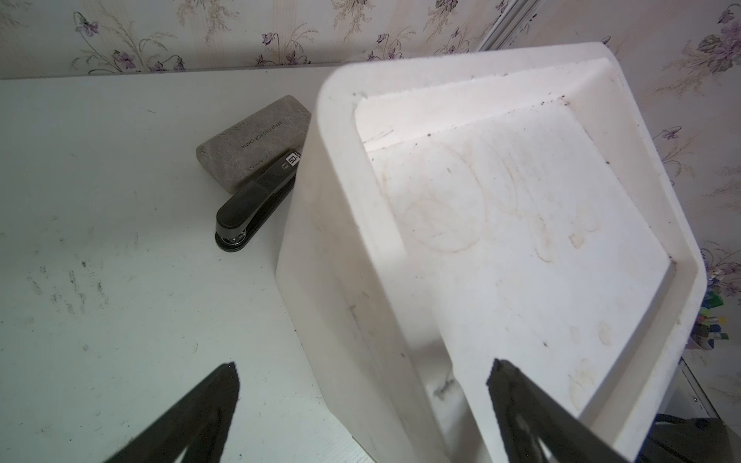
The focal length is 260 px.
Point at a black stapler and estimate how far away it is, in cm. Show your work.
Position in the image: (256, 200)
Edges: (217, 245), (296, 151)
Apparent span = sqrt((296 - 217)**2 + (245 - 151)**2) = 123 px
Actual span ~ 15.1 cm
Depth = focal length * actual span / apparent span = 260 * 15.1 / 123 = 31.9 cm
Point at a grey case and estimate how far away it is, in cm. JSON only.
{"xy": [252, 142], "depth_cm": 34.2}
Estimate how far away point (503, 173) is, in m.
0.165
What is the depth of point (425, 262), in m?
0.126
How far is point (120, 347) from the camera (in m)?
0.257
